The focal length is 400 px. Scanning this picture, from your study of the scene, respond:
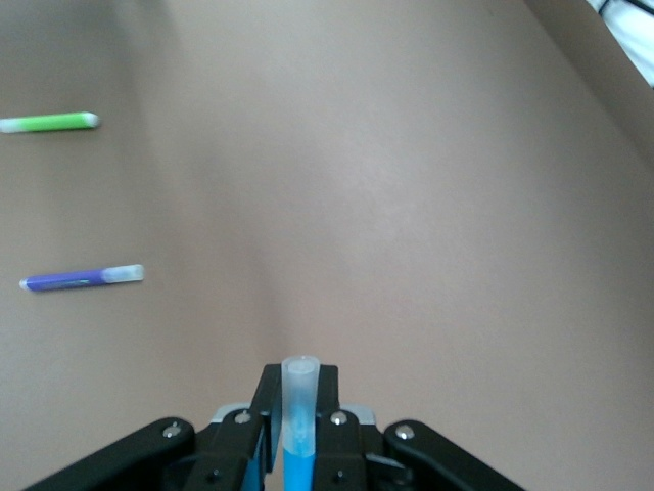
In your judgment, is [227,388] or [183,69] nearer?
[227,388]

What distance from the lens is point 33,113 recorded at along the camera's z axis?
1.537 feet

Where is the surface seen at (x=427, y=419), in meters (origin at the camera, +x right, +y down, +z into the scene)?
(0.075, 0.132, 0.301)

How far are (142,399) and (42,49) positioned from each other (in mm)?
452

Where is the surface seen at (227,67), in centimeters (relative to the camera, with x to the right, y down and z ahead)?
(-11.1, -19.5, 42.7)

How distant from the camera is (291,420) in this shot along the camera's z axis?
0.466 ft

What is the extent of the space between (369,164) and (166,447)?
302 millimetres

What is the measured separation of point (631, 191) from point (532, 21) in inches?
7.19

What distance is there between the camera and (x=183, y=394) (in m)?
0.345

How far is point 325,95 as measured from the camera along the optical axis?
1.289ft

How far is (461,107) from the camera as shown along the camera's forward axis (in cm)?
36.0

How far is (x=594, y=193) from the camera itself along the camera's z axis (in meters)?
0.318

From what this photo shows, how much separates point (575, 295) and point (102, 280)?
0.417 metres

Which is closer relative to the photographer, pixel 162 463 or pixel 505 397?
pixel 162 463

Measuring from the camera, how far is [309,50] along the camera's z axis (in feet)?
1.349

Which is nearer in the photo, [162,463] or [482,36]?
[162,463]

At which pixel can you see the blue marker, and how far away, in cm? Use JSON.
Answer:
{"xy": [299, 423], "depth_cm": 14.1}

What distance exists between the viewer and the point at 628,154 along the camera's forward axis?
320mm
